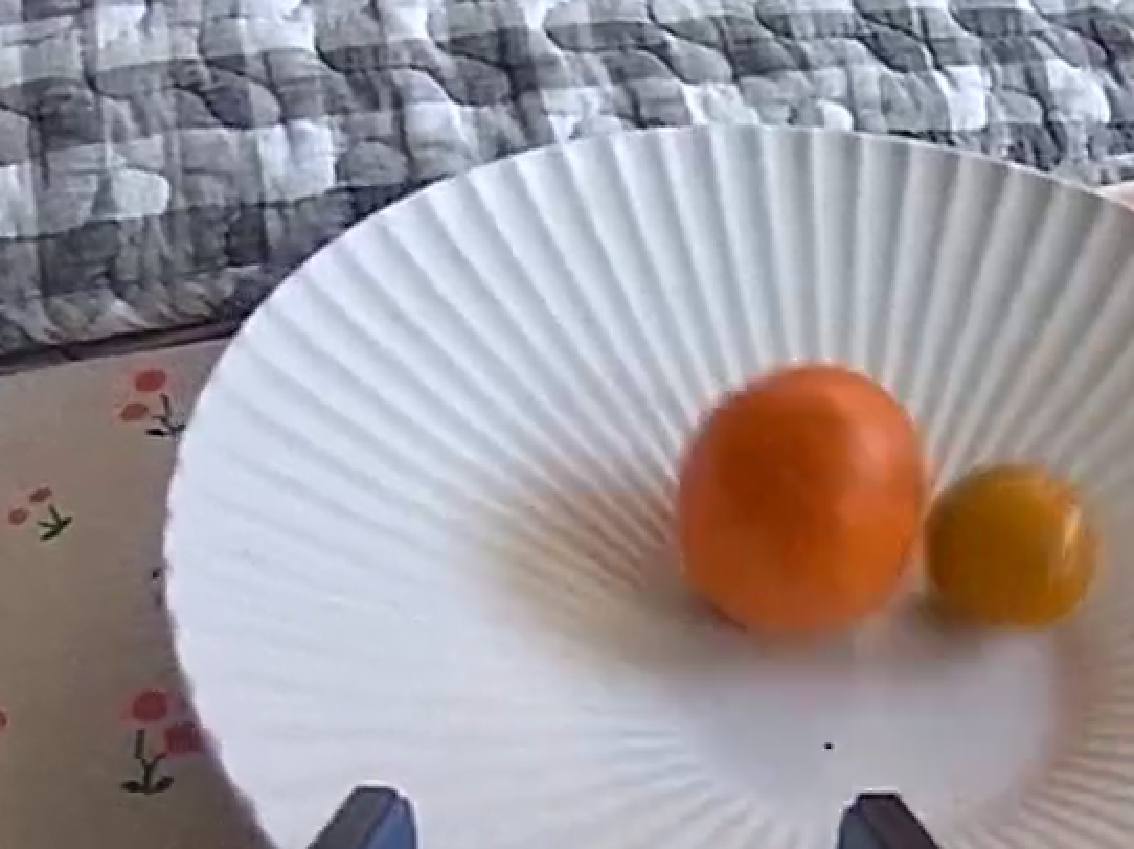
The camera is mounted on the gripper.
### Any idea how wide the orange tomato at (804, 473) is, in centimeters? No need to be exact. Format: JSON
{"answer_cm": 4}

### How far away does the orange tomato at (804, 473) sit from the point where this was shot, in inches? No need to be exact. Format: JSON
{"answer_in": 9}

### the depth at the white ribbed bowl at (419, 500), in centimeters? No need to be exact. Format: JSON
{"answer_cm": 25}

